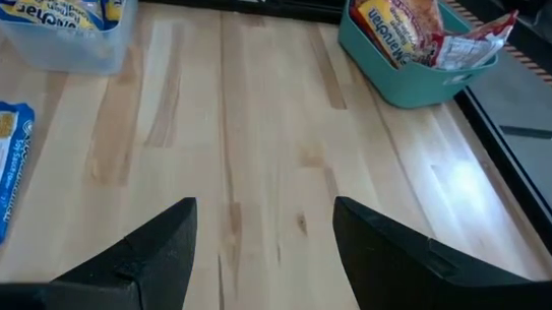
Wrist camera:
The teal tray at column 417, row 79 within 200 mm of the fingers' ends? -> Nope
